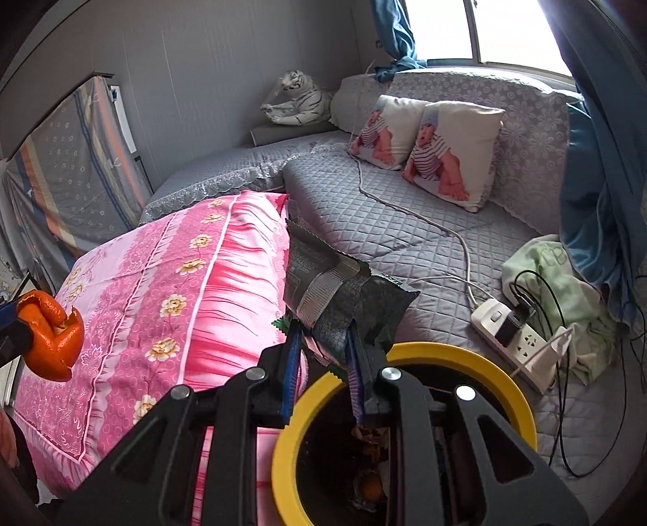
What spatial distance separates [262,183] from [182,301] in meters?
1.152

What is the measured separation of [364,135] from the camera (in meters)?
1.110

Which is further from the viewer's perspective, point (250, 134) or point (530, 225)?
point (250, 134)

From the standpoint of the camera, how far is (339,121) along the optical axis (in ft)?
5.995

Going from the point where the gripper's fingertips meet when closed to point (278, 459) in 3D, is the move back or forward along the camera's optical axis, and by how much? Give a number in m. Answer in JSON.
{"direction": "forward", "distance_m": 0.053}

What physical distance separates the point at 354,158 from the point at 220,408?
1275 mm

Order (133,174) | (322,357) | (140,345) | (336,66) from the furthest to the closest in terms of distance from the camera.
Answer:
1. (336,66)
2. (133,174)
3. (140,345)
4. (322,357)

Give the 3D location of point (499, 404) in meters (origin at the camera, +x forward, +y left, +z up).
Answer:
(0.193, -0.197, -0.158)

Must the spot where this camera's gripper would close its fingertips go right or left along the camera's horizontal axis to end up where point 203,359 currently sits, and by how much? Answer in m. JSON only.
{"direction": "left", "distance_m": 0.144}

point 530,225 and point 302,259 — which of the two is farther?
point 530,225

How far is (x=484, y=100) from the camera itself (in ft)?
2.140

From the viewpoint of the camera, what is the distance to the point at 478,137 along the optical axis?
1.991 feet

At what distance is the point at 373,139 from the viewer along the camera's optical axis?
1055 millimetres

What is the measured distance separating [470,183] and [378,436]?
2.435 feet

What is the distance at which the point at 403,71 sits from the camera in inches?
43.97

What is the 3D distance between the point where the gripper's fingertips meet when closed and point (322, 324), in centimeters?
2.3

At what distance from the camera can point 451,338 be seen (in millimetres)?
360

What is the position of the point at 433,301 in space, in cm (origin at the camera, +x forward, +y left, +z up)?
(42.6, -20.4, -7.1)

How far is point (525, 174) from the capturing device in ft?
1.856

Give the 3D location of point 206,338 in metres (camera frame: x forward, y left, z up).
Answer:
(0.280, 0.148, -0.095)

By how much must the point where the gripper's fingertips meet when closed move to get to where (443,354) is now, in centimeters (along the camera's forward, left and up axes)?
(11.5, -13.5, -6.7)

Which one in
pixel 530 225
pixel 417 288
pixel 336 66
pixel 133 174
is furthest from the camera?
pixel 336 66

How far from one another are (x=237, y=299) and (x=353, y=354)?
0.296m

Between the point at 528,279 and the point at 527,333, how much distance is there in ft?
0.354

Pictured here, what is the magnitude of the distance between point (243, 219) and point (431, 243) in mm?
446

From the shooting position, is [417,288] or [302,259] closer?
[302,259]

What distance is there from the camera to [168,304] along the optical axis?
1.071ft
